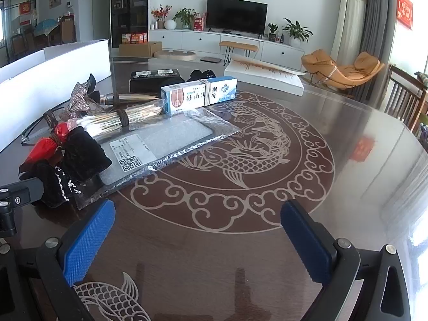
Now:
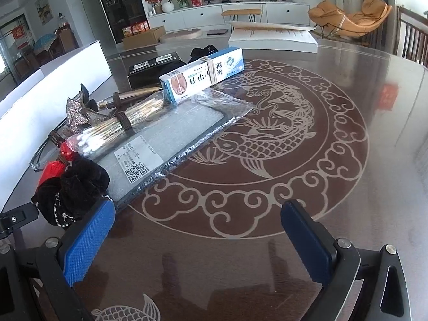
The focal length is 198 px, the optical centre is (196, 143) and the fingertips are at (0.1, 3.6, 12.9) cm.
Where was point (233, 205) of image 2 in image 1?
[214, 204]
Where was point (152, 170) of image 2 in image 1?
[145, 164]
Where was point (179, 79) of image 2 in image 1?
[179, 93]
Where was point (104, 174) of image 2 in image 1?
[104, 157]
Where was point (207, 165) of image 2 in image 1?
[193, 169]
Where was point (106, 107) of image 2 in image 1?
[104, 102]
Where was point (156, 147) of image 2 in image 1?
[151, 146]
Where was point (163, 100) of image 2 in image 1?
[161, 108]
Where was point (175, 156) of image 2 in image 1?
[167, 156]
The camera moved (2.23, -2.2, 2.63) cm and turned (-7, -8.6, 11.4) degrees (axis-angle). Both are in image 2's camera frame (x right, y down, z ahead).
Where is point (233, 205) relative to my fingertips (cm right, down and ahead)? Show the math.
Match in image 1: (214, 204)
Lens distortion: small
Without the rotation = (214, 204) rotated by (7, 8.6, -11.4) degrees = (253, 172)
Shift in y = 172 - 205 = -33 px
Pixels from centre = 172 - 143 = 29 px
Depth = (focal length * move down - pixels from centre * move ahead) / shift = (198 * (-2.2) - 29 * 2.63) / (-33) = (-435.6 - 76.27) / (-33) = -511.87 / (-33) = 15.5 cm
Right of the camera: about 3.1 cm
Down from the camera: about 5.1 cm
From the fingertips = (right, down, depth) - fingertips = (3.1, 5.1, 15.5) - (0.1, 3.6, 12.9) = (3.0, 1.5, 2.6) cm
Is that point where the fingertips would close? no
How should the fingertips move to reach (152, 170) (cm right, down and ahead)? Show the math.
Match in image 1: (145, 164)
Lens distortion: small
Without the rotation = (145, 164) rotated by (7, 8.6, -11.4) degrees = (178, 146)
Shift in x = 178 - 152 = 26 px
Pixels from centre = 178 - 196 = -18 px
Depth = (focal length * move right - pixels from centre * move ahead) / shift = (198 * 2.23 - (-18) * 2.63) / 26 = (441.54 - (-47.34)) / 26 = 488.88 / 26 = 18.8 cm
Right of the camera: about -4.3 cm
Down from the camera: about 2.7 cm
From the fingertips = (right, down, depth) - fingertips = (-4.3, 2.7, 18.8) - (0.1, 3.6, 12.9) = (-4.4, -0.9, 5.9) cm
Is that point where the fingertips would close? no
